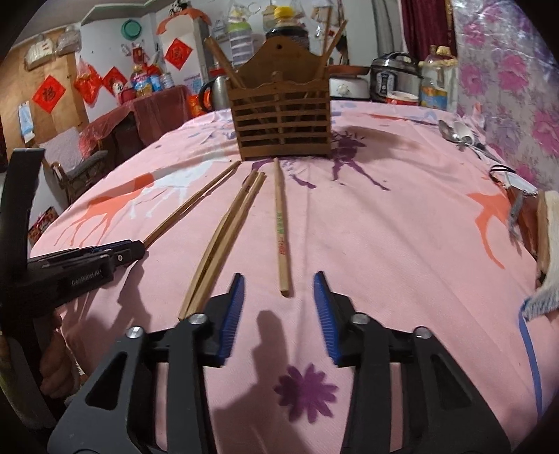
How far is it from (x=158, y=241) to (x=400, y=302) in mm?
222

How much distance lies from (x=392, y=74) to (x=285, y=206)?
2.865 ft

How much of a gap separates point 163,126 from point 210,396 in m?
2.063

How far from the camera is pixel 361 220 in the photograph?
183 millimetres

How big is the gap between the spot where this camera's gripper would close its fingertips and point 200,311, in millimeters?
62

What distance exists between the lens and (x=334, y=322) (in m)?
0.076

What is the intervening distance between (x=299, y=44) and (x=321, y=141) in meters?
0.168

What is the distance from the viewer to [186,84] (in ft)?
6.521

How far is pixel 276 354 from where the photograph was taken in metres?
0.106

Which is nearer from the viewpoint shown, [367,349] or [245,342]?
[367,349]

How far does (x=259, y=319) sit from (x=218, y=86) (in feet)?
3.697

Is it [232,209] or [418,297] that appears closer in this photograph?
[418,297]

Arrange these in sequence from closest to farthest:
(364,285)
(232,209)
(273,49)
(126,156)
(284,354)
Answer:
(284,354) < (364,285) < (232,209) < (273,49) < (126,156)

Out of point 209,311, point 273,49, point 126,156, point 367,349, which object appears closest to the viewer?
point 367,349

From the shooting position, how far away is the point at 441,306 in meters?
0.107

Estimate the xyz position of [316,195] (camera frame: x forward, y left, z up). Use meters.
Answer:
(0.223, -0.039, 0.029)

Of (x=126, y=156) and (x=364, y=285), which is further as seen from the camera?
(x=126, y=156)

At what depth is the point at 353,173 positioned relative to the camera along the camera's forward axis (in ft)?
0.812

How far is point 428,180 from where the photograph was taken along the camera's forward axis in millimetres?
218

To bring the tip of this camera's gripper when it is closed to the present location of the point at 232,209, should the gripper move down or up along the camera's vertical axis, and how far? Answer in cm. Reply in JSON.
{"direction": "up", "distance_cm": 5.2}

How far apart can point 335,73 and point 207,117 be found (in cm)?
55.8

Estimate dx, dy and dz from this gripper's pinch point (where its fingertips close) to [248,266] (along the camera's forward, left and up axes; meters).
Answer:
(0.033, 0.025, 0.004)

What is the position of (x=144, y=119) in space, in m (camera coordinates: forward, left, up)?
(1.354, 1.111, 0.848)

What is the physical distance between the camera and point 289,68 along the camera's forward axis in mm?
269

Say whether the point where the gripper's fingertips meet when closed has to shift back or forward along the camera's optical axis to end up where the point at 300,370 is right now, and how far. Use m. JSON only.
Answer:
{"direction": "back", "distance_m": 0.032}

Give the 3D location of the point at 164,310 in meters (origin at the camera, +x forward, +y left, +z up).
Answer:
(0.134, 0.086, -0.065)

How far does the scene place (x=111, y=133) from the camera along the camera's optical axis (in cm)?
146.2
